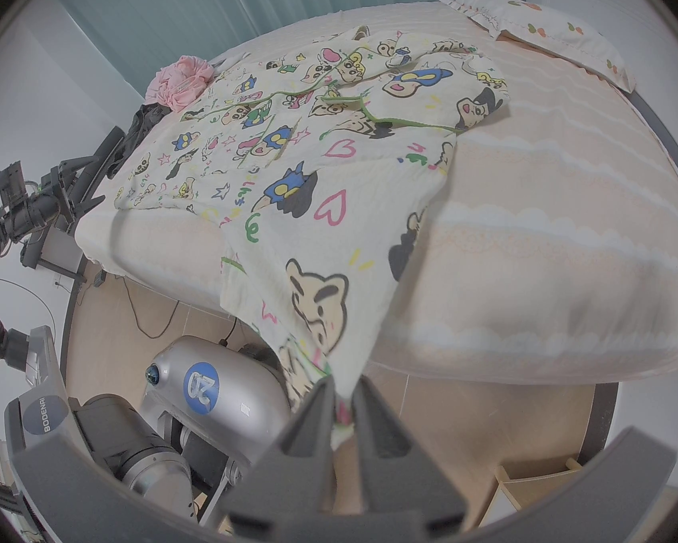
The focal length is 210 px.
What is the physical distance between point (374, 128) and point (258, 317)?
15.7 cm

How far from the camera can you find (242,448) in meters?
0.257

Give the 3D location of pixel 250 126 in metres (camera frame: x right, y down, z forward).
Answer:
(-0.110, -0.180, 0.212)

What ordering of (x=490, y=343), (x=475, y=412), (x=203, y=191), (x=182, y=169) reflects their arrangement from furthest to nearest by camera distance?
(x=475, y=412) > (x=182, y=169) > (x=203, y=191) > (x=490, y=343)

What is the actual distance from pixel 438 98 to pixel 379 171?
0.088 m

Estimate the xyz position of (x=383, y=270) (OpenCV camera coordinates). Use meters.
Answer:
(0.021, 0.000, 0.095)

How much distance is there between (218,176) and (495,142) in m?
0.263

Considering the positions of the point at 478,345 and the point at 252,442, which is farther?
the point at 252,442

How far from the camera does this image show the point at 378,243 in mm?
98

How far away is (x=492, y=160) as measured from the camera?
12.0 cm

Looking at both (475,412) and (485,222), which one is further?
(475,412)

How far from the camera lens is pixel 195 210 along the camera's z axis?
0.569 feet

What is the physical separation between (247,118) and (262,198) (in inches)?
7.05

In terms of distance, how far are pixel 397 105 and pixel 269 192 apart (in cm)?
11.6

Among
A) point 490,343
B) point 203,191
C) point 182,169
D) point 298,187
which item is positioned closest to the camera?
point 490,343

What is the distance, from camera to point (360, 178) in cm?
10.9

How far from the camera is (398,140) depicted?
11.9 cm

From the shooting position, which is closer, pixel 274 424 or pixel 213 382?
pixel 274 424

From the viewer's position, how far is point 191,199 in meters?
0.189

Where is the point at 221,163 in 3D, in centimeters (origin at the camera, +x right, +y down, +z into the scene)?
(-13.5, -12.4, 20.0)

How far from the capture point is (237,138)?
211 mm

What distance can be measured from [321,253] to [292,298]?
0.095 ft

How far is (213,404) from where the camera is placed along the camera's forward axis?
0.961 feet
